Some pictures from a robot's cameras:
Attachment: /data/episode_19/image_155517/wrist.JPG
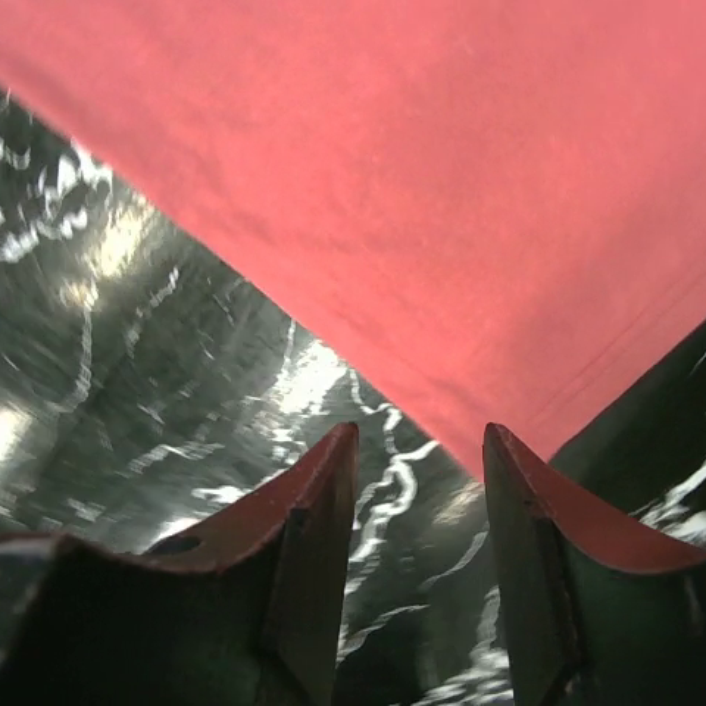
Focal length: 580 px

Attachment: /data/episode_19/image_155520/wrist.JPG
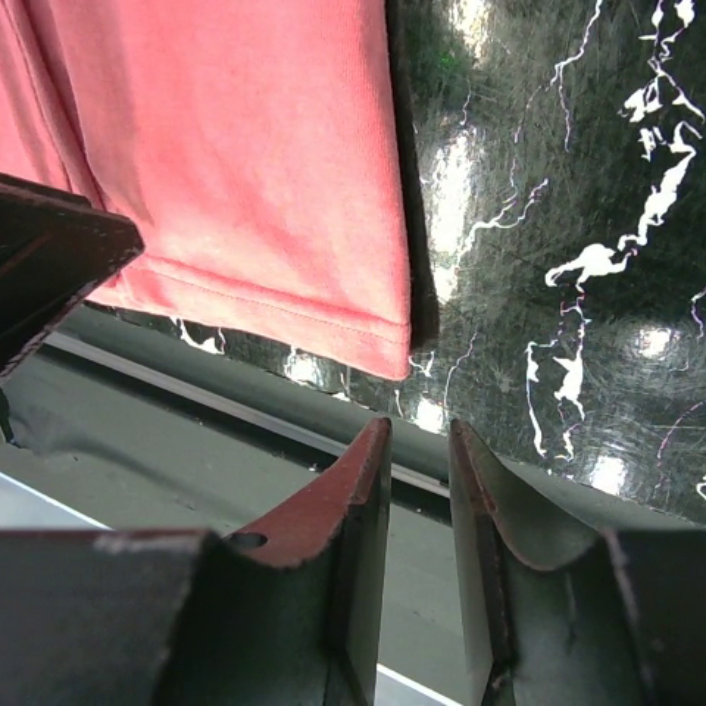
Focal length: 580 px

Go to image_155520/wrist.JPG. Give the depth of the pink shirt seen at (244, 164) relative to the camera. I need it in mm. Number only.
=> 184
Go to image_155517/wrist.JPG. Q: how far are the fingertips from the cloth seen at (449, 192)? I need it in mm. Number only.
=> 111
